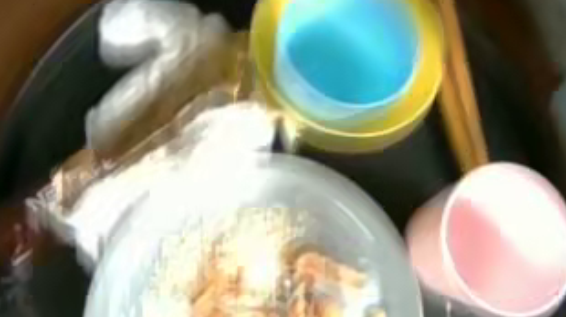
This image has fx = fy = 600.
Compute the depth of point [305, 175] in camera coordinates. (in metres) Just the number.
0.361

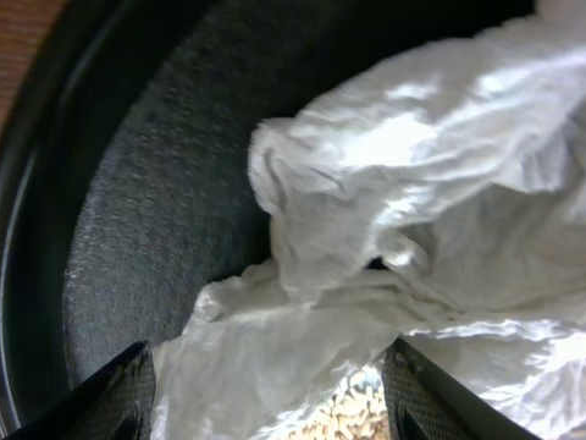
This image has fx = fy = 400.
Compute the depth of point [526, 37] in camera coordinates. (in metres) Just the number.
0.076

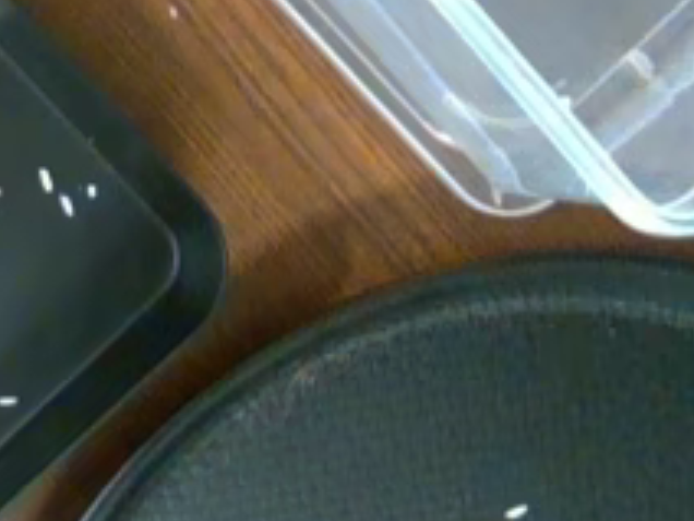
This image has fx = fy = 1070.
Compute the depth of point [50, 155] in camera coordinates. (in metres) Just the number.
0.317

